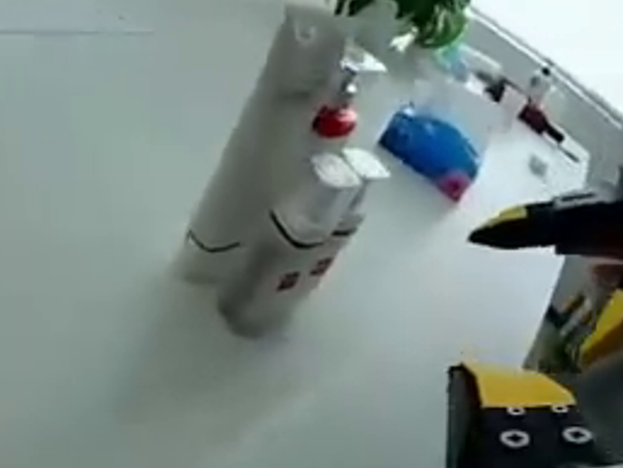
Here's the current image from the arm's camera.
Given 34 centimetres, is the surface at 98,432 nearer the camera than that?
yes

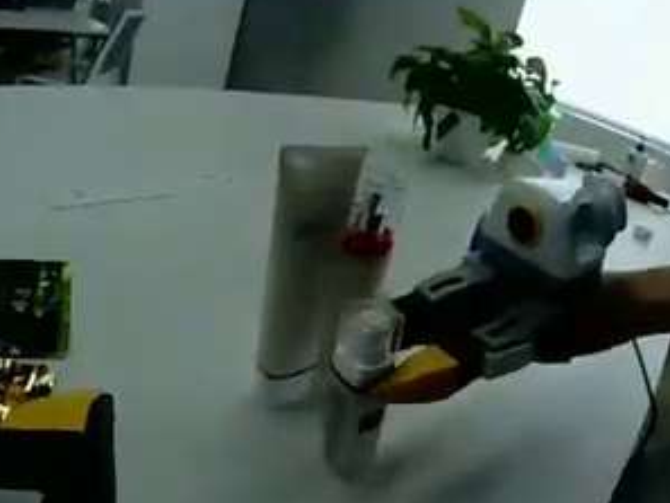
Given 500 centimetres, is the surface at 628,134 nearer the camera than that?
yes

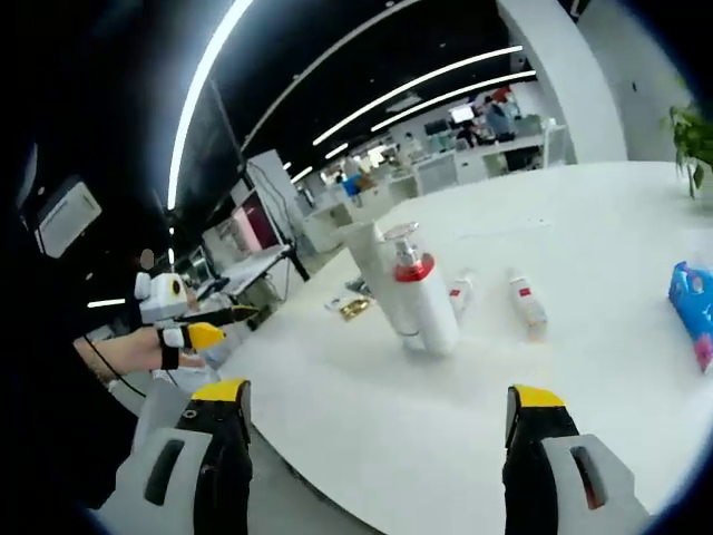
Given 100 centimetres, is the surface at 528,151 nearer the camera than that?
no

